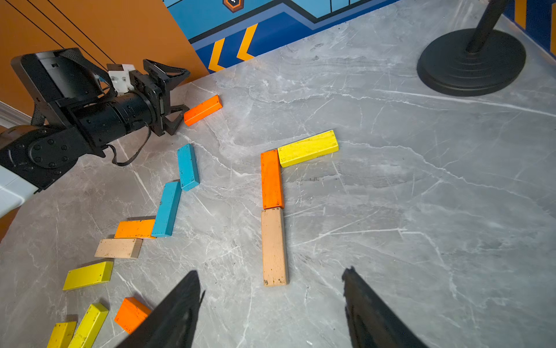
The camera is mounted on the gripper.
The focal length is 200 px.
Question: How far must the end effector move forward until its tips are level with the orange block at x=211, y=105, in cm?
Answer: 37.8cm

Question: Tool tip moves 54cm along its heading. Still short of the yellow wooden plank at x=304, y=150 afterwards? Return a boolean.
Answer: False

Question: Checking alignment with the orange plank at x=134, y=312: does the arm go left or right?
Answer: Left

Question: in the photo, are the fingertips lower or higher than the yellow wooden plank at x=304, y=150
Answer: Lower

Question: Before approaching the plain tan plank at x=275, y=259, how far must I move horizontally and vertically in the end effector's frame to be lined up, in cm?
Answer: Right by 0.2cm, down by 11.6cm

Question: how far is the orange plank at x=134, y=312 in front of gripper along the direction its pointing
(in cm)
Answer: 10.1cm

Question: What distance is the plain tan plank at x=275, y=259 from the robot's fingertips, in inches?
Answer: 6.3in

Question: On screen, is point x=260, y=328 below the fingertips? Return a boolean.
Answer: True

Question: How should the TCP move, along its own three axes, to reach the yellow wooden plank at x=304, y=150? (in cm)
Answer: Right by 4.7cm, down by 2.1cm, forward by 22.0cm

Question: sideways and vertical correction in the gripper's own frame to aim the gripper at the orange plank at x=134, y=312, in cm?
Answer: Left by 19.9cm, down by 20.7cm

